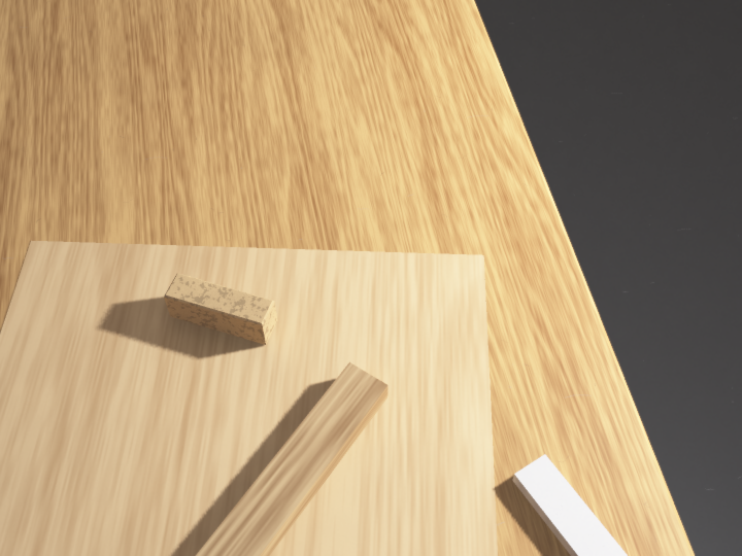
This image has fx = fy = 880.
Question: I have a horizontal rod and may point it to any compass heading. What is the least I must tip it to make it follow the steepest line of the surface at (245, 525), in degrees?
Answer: around 0°

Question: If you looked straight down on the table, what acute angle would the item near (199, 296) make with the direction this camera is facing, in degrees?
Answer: around 72°

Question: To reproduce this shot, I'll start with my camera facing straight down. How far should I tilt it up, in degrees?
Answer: around 35°

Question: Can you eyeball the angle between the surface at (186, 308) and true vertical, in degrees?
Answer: around 1°

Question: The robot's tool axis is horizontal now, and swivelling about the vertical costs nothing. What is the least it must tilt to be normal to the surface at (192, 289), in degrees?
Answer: around 90°

